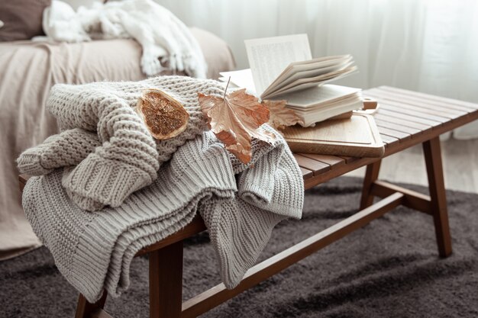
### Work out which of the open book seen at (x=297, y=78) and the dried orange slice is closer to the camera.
dried orange slice

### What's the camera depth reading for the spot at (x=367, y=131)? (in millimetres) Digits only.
1468

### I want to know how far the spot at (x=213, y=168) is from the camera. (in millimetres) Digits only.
1168

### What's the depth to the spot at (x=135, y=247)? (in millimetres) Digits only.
1080

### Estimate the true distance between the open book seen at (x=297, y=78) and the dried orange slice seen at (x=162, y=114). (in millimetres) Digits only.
375

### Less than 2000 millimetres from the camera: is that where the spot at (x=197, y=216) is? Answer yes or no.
Yes.

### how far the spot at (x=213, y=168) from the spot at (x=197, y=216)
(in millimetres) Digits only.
74

